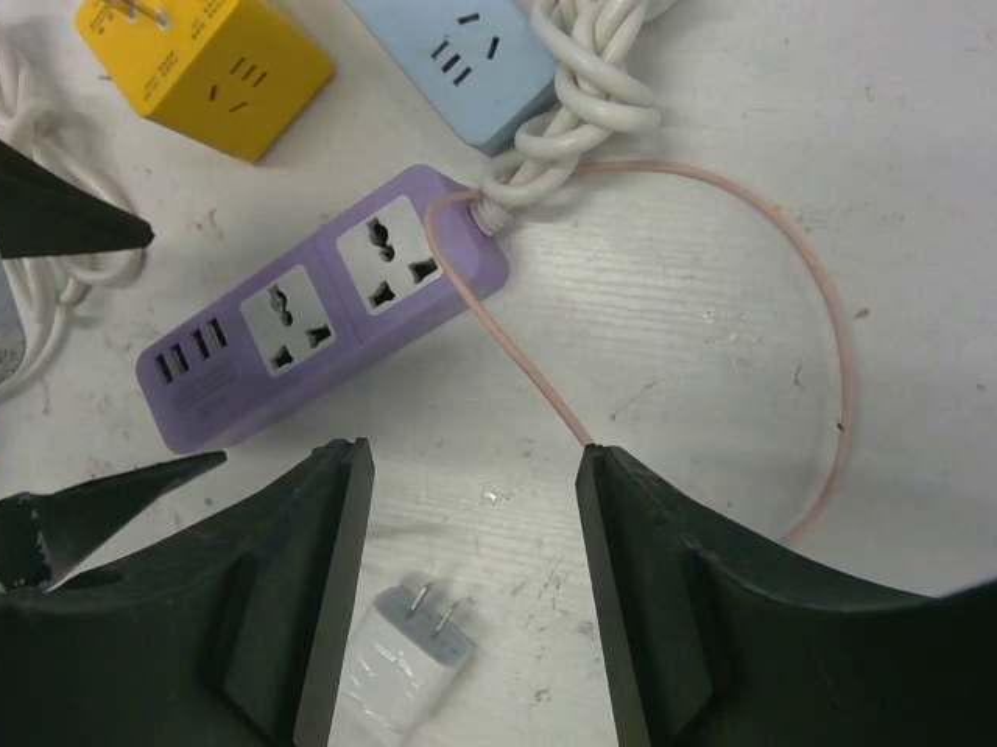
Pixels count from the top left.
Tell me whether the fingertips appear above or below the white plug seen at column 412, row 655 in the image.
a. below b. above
b. above
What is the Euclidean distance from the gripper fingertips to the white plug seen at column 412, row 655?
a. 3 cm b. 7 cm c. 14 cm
c. 14 cm
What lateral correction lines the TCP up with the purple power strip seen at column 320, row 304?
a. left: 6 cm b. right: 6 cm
a. left: 6 cm
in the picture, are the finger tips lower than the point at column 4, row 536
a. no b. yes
a. no
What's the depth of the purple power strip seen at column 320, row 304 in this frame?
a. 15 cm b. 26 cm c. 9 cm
b. 26 cm
